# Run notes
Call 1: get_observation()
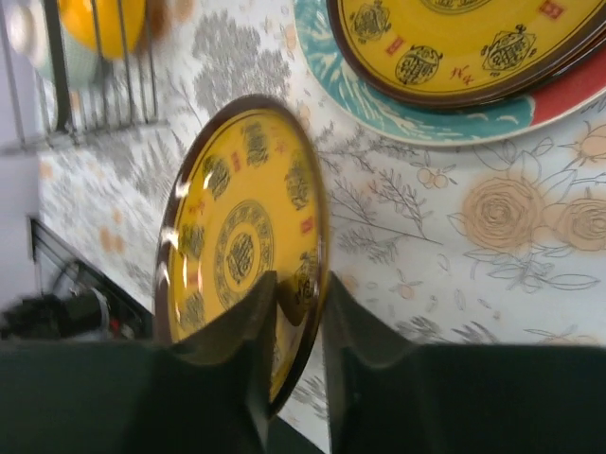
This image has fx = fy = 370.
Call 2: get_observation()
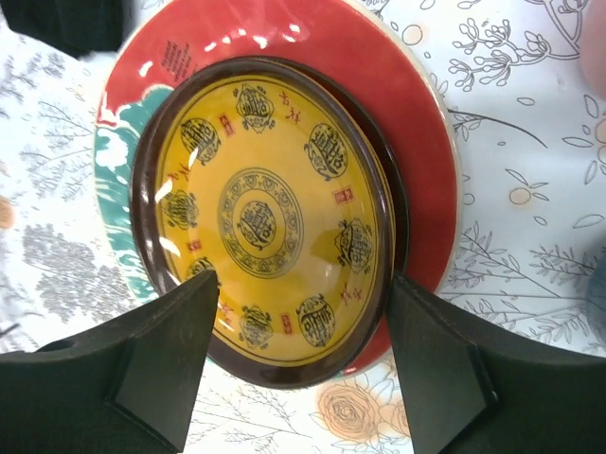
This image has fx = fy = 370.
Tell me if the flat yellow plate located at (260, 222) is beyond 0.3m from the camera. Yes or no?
No

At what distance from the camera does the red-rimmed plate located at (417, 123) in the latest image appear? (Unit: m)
~0.154m

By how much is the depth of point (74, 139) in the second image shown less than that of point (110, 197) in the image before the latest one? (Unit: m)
0.227m

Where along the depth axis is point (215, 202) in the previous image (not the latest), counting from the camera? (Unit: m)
~0.205m

